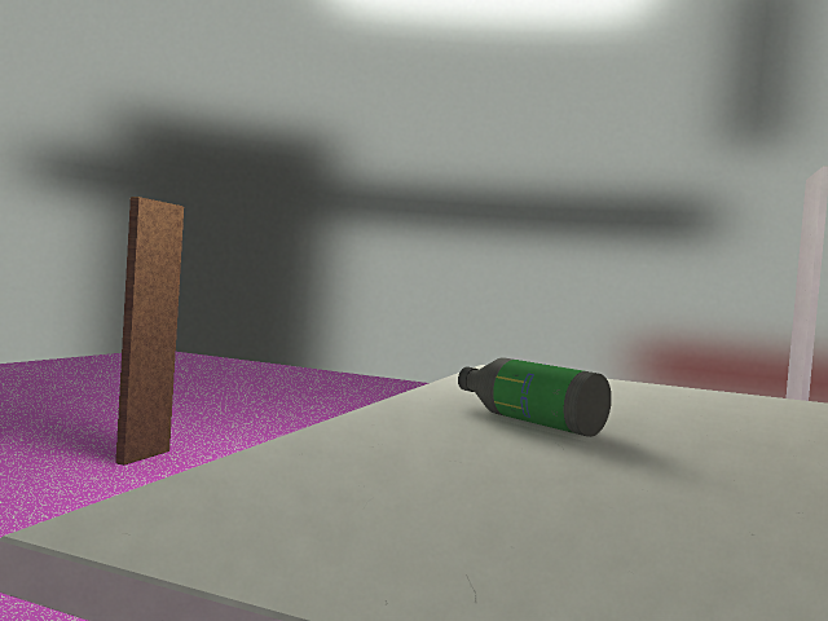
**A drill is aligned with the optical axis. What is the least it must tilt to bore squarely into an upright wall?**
2°

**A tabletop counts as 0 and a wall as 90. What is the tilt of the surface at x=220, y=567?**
0°

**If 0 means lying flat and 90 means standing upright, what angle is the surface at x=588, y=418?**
90°

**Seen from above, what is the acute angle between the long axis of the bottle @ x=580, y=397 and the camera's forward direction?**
43°

